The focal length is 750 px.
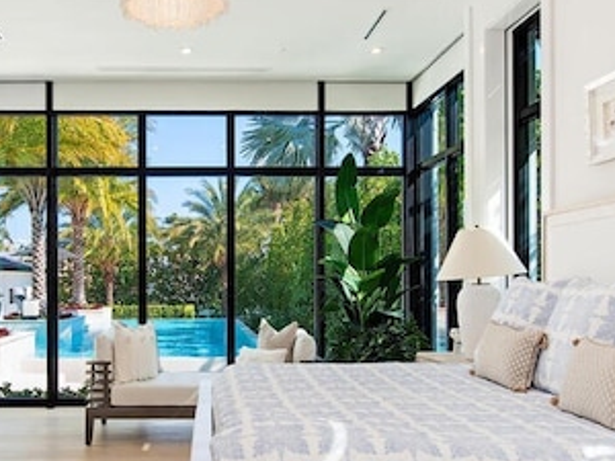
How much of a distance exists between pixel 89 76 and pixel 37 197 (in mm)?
1216

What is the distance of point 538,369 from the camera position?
3.03 metres

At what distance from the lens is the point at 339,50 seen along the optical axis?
6293mm

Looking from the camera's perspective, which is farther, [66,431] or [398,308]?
[398,308]

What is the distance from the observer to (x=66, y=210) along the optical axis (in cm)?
683

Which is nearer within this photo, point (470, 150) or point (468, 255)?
point (468, 255)

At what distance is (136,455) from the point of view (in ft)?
15.7

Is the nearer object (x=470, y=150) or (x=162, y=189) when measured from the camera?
(x=470, y=150)

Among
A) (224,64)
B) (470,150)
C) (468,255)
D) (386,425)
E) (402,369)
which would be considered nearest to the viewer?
(386,425)

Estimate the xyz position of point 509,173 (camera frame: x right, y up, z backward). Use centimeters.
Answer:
(127, 36, -506)

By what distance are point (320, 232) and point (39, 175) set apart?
2.70 m

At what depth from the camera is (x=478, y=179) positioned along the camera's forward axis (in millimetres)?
5154

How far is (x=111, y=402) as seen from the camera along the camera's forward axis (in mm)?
5275

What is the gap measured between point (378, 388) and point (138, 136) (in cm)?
467

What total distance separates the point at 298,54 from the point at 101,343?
9.41 feet

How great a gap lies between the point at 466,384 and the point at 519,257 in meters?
1.98

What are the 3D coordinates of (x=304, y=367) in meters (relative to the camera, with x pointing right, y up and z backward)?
(-0.02, -0.69, -3.71)

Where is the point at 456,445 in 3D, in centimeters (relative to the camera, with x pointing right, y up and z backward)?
(37, -55, -193)

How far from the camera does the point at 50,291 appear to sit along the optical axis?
6.74 m

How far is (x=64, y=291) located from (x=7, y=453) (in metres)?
2.27

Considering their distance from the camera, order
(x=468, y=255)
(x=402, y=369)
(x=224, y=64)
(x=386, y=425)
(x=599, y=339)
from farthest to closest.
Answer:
(x=224, y=64), (x=468, y=255), (x=402, y=369), (x=599, y=339), (x=386, y=425)

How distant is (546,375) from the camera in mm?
2962

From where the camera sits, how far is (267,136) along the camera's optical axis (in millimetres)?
7174
